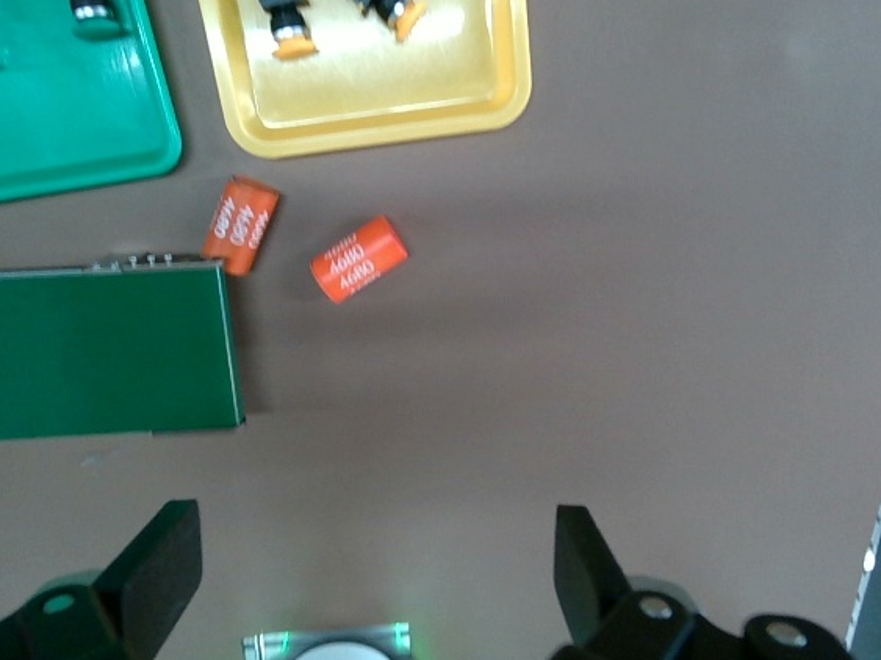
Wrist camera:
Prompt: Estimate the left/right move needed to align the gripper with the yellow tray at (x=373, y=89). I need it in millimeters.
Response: It comes to 30 millimeters left.

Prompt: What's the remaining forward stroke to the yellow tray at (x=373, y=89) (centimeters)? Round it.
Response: 40 centimeters ahead.

